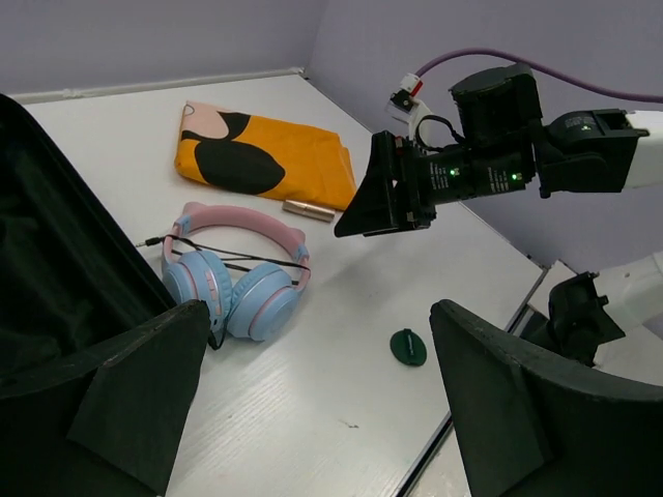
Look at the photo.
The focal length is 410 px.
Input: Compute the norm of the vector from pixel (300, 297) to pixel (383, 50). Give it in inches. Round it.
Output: 24 in
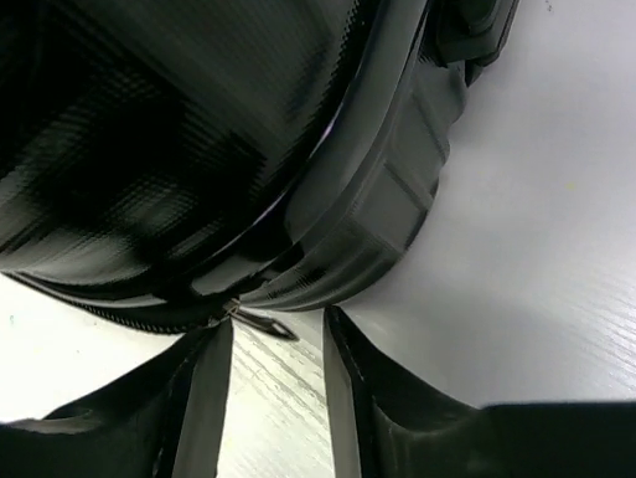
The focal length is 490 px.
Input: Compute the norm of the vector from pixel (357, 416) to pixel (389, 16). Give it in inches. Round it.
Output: 3 in
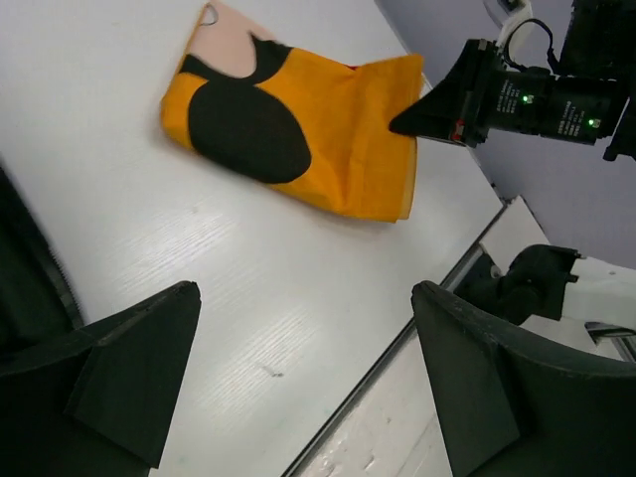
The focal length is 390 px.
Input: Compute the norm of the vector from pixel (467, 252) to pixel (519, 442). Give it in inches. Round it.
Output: 23 in
